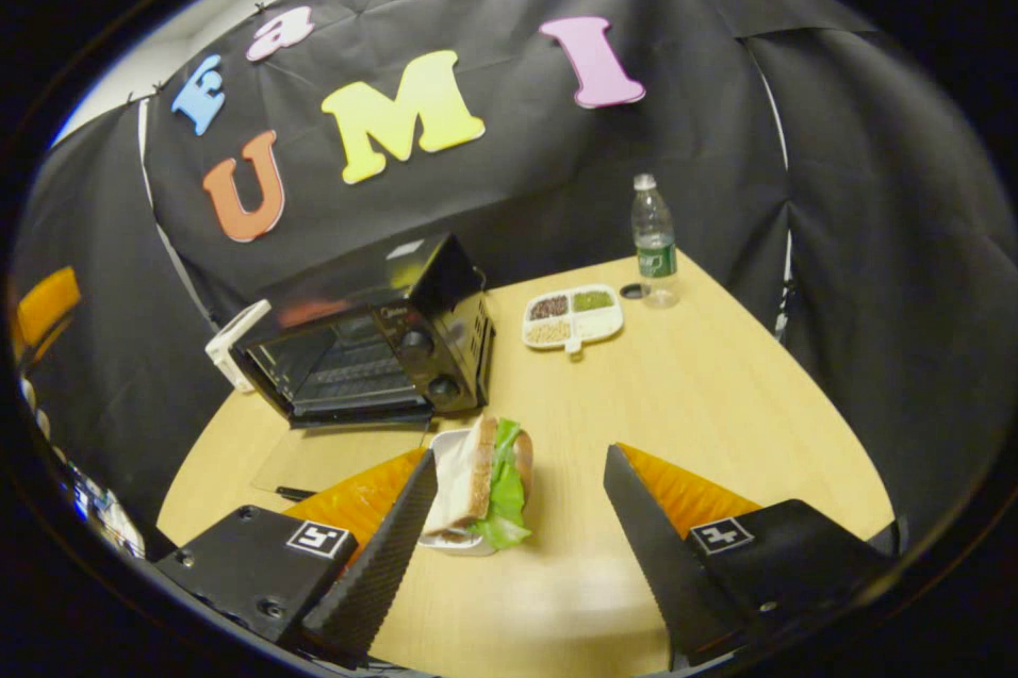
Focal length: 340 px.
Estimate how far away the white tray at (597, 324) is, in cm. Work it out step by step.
True size: about 16.1 cm
Edge pixels: (522, 329), (621, 311)
Size in pixels = sqrt((621 - 522)^2 + (329 - 311)^2) = 101 px
Depth = focal length * true size / size in pixels = 340 * 16.1 / 101 = 54.2 cm
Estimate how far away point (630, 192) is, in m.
0.661
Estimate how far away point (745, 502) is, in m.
0.076
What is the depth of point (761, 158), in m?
0.559
